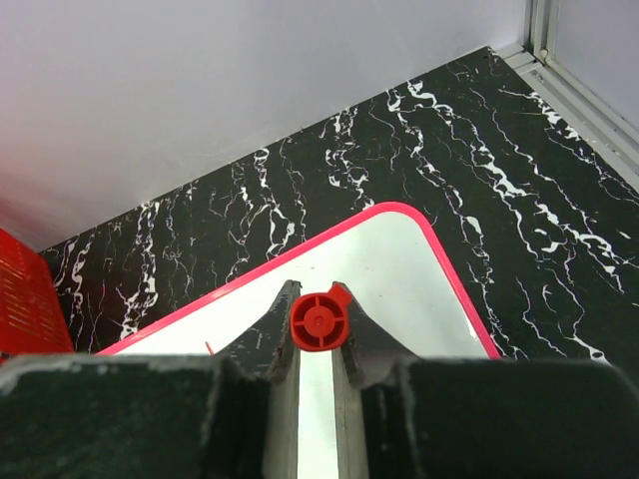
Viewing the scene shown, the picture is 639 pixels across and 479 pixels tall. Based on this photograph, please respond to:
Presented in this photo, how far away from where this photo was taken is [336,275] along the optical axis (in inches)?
9.38

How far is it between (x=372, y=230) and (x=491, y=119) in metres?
0.350

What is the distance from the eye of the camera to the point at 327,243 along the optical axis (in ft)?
0.785

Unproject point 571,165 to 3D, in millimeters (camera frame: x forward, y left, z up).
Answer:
(419, -268, 85)

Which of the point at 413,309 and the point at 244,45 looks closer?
the point at 413,309

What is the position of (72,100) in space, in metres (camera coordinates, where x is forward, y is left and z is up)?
(0.501, 0.325, 0.186)

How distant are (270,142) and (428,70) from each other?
26.6 cm

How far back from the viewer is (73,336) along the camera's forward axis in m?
0.552

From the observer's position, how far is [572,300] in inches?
13.65

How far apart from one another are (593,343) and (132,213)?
66.0 cm

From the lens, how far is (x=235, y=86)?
1.767 ft

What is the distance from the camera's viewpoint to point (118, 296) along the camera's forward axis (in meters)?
0.563

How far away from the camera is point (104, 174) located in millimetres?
602

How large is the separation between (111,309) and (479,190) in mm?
517

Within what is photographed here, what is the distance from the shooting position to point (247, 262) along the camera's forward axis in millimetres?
509

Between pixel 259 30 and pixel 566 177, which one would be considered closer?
pixel 566 177

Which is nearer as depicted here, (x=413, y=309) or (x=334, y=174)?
(x=413, y=309)

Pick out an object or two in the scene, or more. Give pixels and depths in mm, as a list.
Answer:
- red marker [319, 321]: 97 mm
- whiteboard [419, 259]: 228 mm
- red basket [25, 300]: 507 mm
- table [479, 131]: 487 mm
